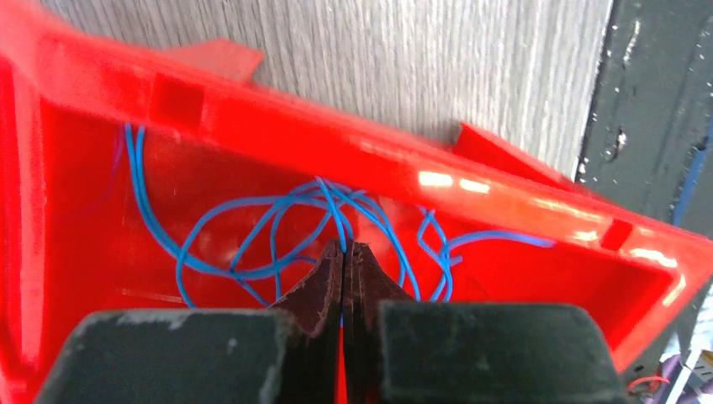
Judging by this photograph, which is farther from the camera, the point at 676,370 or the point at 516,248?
the point at 676,370

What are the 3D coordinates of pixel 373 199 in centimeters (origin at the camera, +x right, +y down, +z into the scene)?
(0.7, -0.1, 14.7)

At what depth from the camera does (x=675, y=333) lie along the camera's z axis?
0.22 m

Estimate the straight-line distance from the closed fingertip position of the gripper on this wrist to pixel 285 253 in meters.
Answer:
0.03

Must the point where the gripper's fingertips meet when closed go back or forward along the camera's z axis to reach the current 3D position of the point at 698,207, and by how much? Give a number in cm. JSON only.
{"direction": "forward", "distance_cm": 3.4}

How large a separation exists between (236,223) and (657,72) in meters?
0.18

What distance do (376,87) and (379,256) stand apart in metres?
0.07

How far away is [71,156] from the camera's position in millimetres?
96

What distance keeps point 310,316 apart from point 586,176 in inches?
6.05

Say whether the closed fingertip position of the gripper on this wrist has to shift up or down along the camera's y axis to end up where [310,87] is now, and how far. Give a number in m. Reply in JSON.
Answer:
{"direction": "up", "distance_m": 0.060}

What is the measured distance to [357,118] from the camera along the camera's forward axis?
0.14 m

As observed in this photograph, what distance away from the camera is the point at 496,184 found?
0.209ft

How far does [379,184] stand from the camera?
0.06 m

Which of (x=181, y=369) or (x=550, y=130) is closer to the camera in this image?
(x=181, y=369)

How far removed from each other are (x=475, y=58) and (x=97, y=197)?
0.14m

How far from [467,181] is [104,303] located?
0.15 metres

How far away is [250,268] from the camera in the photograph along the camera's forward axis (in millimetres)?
155

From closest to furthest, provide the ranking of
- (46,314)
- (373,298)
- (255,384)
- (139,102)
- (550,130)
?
(255,384) → (139,102) → (373,298) → (46,314) → (550,130)

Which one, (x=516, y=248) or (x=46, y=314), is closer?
(x=46, y=314)

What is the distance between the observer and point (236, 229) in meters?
0.15

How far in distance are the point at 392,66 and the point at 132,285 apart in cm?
13.6

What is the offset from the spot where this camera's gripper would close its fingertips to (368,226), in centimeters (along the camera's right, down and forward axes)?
(0.8, -0.8, 0.3)

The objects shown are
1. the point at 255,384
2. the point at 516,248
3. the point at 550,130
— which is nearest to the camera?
the point at 255,384

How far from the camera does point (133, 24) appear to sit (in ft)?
0.37

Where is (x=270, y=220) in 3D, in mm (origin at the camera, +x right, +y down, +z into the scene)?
(-35, 7, 146)

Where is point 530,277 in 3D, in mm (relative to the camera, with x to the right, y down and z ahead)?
(60, 26, 124)

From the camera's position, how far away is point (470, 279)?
0.15 m
